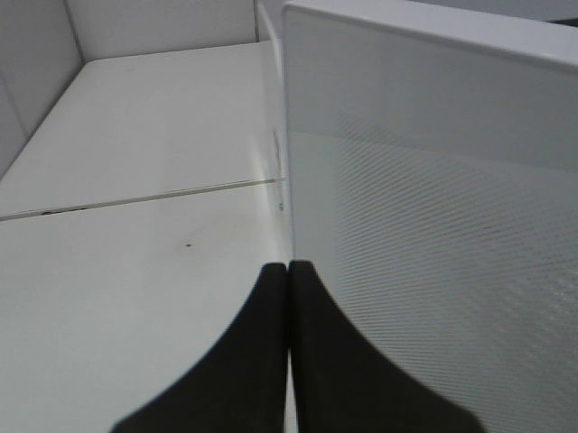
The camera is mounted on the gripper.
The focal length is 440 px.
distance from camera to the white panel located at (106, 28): 100 cm
